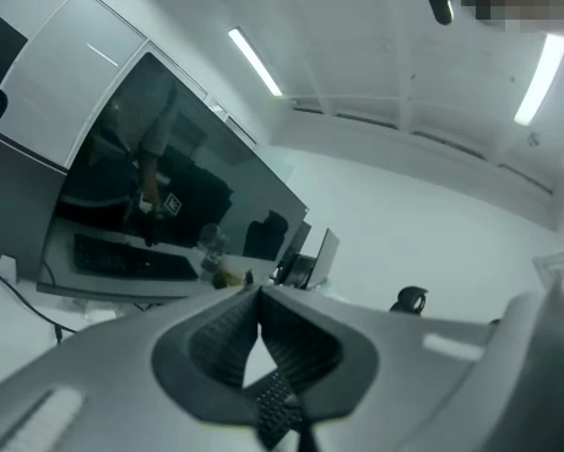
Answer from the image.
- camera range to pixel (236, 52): 229.5 centimetres.
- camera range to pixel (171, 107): 19.1 centimetres.
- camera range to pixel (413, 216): 248.6 centimetres.
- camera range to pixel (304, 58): 220.7 centimetres.
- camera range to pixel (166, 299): 33.8 centimetres.
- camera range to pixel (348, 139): 313.8 centimetres.
